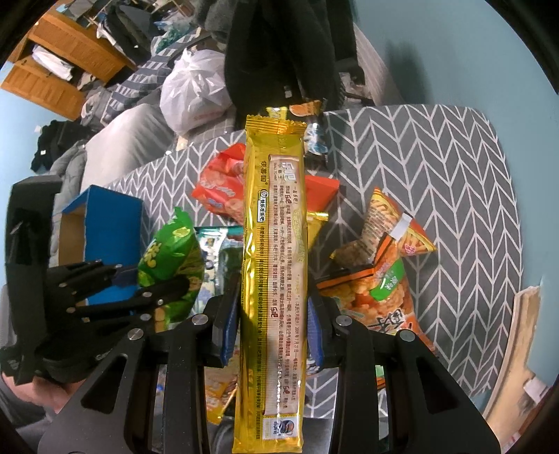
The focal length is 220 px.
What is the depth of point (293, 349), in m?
0.086
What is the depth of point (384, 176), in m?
0.209
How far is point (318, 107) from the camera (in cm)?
21.0
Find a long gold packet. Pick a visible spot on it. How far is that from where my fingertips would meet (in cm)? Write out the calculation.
Where the fingertips would meet: at (272, 285), depth ≈ 12.9 cm
Long gold packet: at (276, 265), depth ≈ 9.8 cm
Ahead = object depth - fingertip depth = 9.8 - 12.9 = -3.1 cm
Right of the fingertips ≈ 0.2 cm
Down from the fingertips ≈ -1.8 cm
Distance = sqrt(ahead^2 + right^2 + down^2) = sqrt((-3.1)^2 + 0.2^2 + (-1.8)^2) = 3.6 cm
